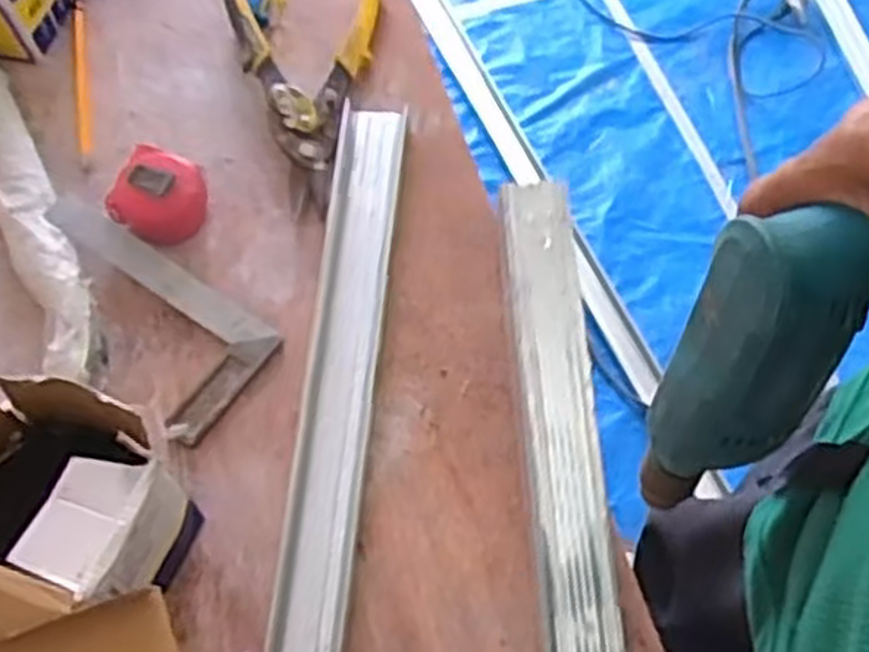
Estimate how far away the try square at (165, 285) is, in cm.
72.2
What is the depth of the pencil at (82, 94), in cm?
81.6
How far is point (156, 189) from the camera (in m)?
0.73
